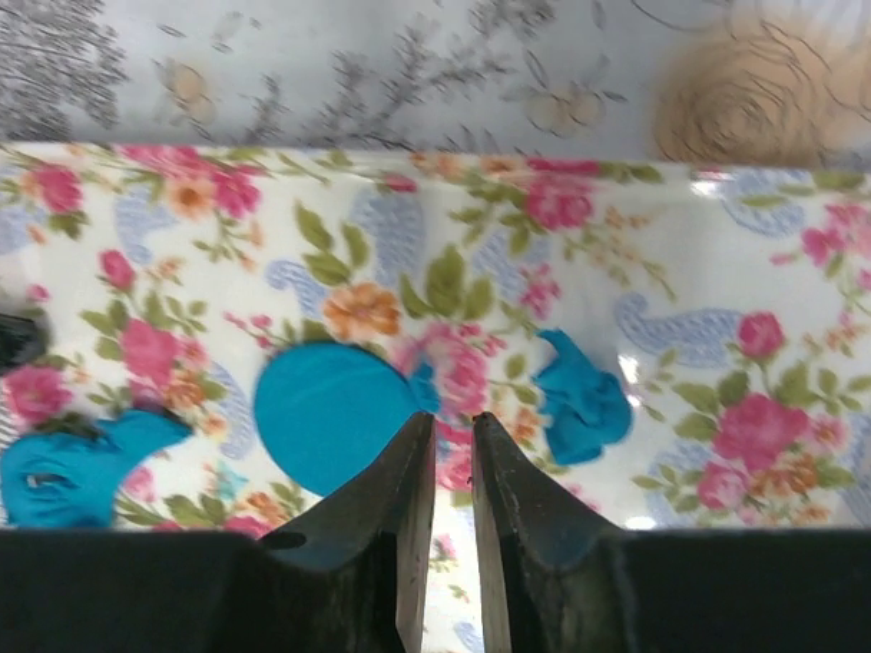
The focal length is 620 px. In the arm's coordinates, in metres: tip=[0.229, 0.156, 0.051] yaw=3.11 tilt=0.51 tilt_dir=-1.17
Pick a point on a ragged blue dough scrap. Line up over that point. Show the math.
Ragged blue dough scrap: pixel (586, 407)
Spot straight below the gripper: (487, 353)
Gap right in the image ≈ 0.031 m
Gap up in the image ≈ -0.007 m
Image right, in the arm's axes = (cos(yaw), sin(yaw)) = (cos(3.11), sin(3.11)) = (-1.000, 0.032)
Image up, in the arm's axes = (-sin(yaw), cos(yaw)) = (-0.032, -1.000)
Move = gap right × image right + gap up × image up = 0.031 × (-1.000, 0.032) + (-0.007) × (-0.032, -1.000) = (-0.031, 0.008) m
New position = tip + move = (0.229, 0.156) + (-0.031, 0.008) = (0.198, 0.164) m
Length of the move = √((-0.031)² + 0.008²) = 0.032 m
Lined up already (within 0.02 m)? 0.032 ≥ 0.02, so no
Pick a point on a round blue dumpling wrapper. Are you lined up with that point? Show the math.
Round blue dumpling wrapper: pixel (337, 404)
Spot straight below the gripper: (487, 353)
Gap right in the image ≈ -0.049 m
Gap up in the image ≈ -0.023 m
Image right, in the arm's axes = (cos(yaw), sin(yaw)) = (cos(3.11), sin(3.11)) = (-1.000, 0.032)
Image up, in the arm's axes = (-sin(yaw), cos(yaw)) = (-0.032, -1.000)
Move = gap right × image right + gap up × image up = -0.049 × (-1.000, 0.032) + (-0.023) × (-0.032, -1.000) = (0.050, 0.021) m
New position = tip + move = (0.229, 0.156) + (0.050, 0.021) = (0.279, 0.177) m
Length of the move = √(0.050² + 0.021²) = 0.054 m
Lined up (within 0.02 m)? 0.054 ≥ 0.02, so no
